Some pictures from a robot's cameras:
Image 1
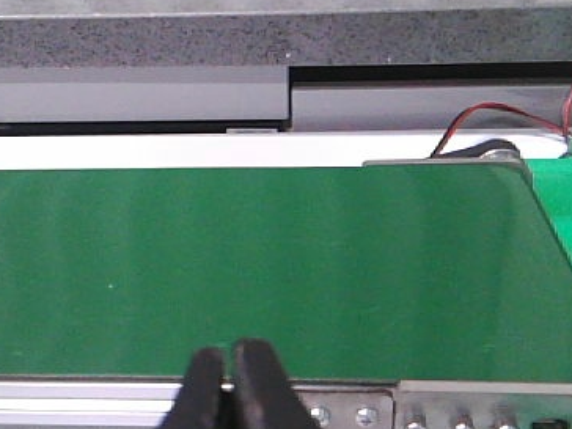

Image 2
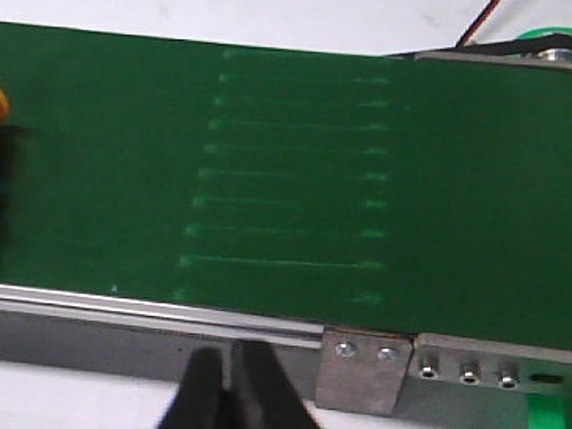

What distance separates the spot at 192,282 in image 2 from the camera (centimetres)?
Roughly 29.7 cm.
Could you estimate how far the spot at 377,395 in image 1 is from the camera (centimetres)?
I'd say 25.5 cm.
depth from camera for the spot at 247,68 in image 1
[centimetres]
It's about 56.2 cm away.
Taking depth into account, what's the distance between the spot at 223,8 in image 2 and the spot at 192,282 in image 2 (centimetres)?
Roughly 25.6 cm.
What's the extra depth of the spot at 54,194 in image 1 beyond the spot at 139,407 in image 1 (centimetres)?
It's 10.3 cm farther away.
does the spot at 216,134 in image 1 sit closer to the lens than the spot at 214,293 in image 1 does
no
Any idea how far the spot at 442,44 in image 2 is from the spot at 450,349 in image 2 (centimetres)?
About 25.3 cm.
